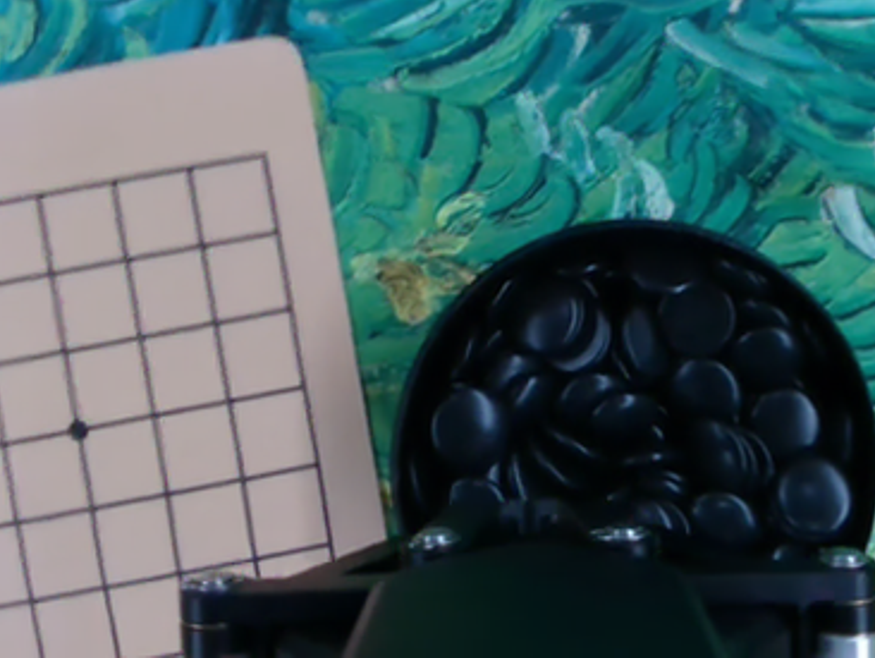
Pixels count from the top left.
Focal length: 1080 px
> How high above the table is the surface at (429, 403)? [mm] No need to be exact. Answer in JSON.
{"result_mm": 40}
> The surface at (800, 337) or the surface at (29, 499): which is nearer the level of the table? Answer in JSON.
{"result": "surface at (29, 499)"}
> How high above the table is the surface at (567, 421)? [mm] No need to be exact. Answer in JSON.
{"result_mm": 35}
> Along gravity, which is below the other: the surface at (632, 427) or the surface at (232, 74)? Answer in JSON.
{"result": "surface at (232, 74)"}
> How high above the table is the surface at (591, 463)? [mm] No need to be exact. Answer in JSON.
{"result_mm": 34}
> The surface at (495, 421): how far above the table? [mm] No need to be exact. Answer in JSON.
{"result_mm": 38}
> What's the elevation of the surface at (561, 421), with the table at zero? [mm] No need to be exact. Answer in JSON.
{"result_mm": 35}
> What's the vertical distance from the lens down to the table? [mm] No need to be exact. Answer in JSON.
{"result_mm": 333}
